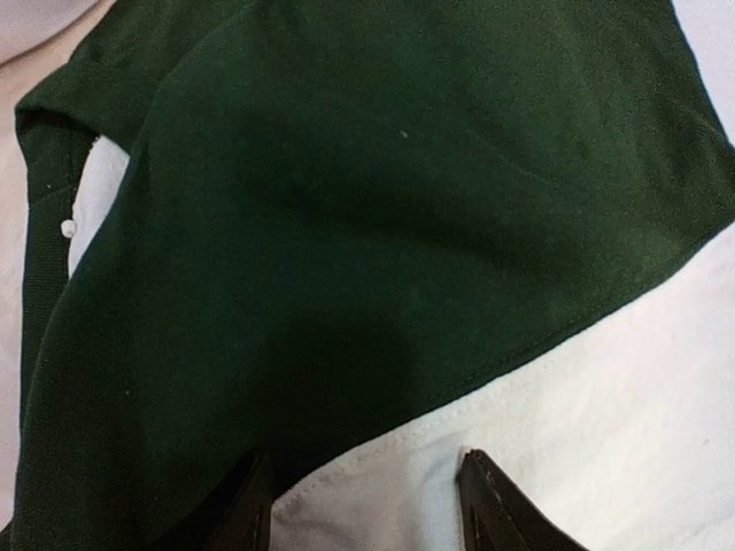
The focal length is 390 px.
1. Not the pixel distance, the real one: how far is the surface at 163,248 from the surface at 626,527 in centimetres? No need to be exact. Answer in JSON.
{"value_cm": 18}
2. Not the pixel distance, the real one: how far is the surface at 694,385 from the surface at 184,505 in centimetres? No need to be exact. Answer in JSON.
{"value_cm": 17}
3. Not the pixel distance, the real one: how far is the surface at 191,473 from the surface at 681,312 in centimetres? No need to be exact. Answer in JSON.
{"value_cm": 16}
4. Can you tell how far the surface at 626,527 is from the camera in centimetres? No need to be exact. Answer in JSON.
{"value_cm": 9}
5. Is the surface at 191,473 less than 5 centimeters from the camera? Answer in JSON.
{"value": false}
